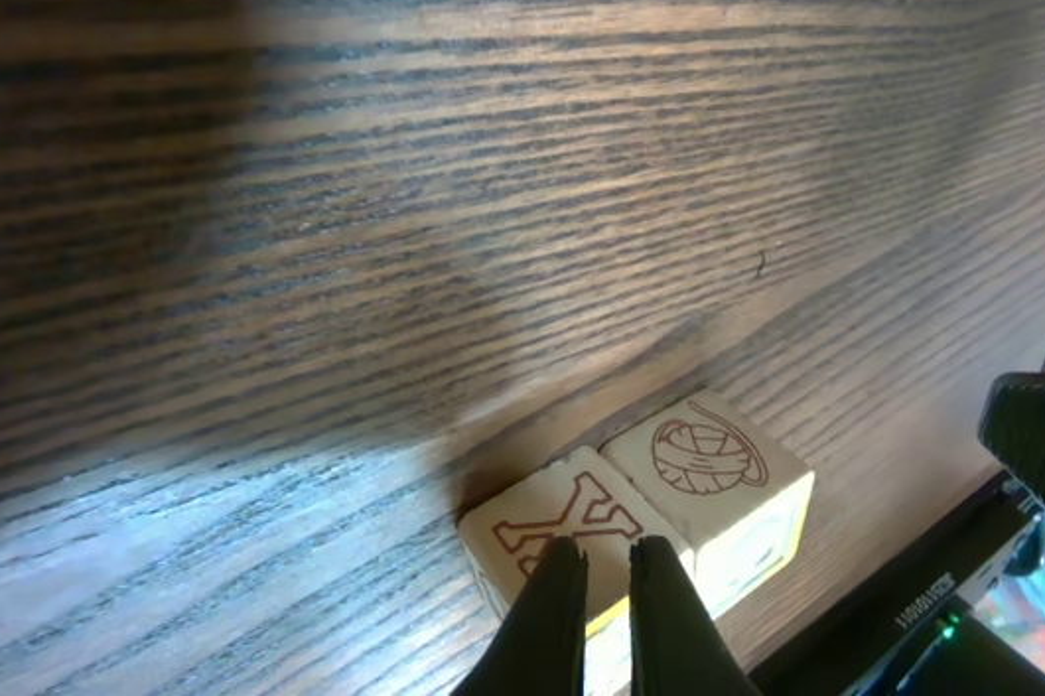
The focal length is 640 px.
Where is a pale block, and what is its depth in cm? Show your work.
Position in the image: (714, 476)
Edge pixels: (671, 409), (779, 569)
Size in the image = √((779 − 671)² + (569 − 409)²) = 193 px
Real size ≈ 4.0 cm
Distance from the camera = focal length × real size / size in the image = 640 × 4.0 / 193 = 13.3 cm
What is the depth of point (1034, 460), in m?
0.12
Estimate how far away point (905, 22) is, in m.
0.12
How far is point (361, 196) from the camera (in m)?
0.08
